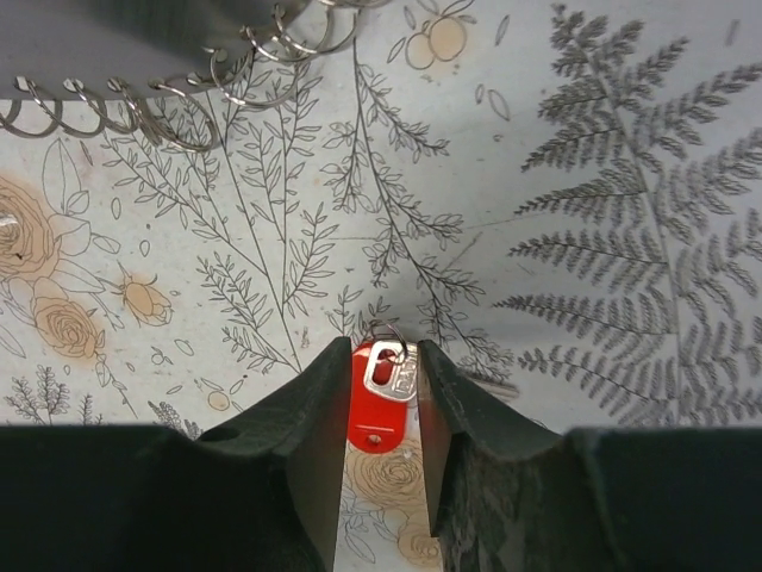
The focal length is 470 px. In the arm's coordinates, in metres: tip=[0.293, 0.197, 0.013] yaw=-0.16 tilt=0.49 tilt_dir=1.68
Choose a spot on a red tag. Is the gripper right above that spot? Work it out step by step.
Red tag: pixel (376, 417)
Where the gripper would land: (387, 333)
Offset right in the picture ≈ -0.004 m
Offset up in the picture ≈ -0.033 m
Picture right, in the arm's axes = (cos(yaw), sin(yaw)) = (cos(-0.16), sin(-0.16)) = (0.987, -0.159)
Picture up, in the arm's axes = (-sin(yaw), cos(yaw)) = (0.159, 0.987)
Move = offset right × picture right + offset up × picture up = -0.004 × (0.987, -0.159) + (-0.033) × (0.159, 0.987) = (-0.009, -0.032) m
Goal = tip + move = (0.293, 0.197) + (-0.009, -0.032) = (0.284, 0.165) m
Distance to move = √((-0.009)² + (-0.032)²) = 0.033 m
Lined up (within 0.02 m)? 0.033 ≥ 0.02, so no
